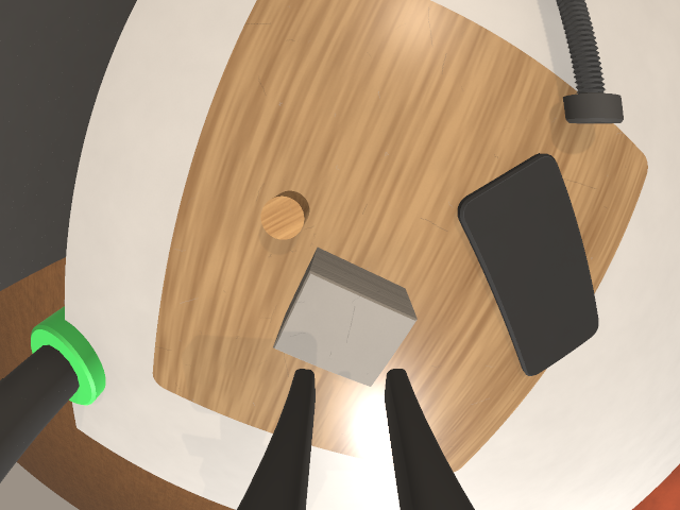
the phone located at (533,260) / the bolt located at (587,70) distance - 121mm
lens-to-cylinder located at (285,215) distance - 158mm
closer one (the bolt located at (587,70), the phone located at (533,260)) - The bolt
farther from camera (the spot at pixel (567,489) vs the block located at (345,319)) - The spot at pixel (567,489)
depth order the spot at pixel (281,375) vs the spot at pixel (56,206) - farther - The spot at pixel (56,206)
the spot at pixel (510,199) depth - 166mm
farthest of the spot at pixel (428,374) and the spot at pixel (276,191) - The spot at pixel (428,374)
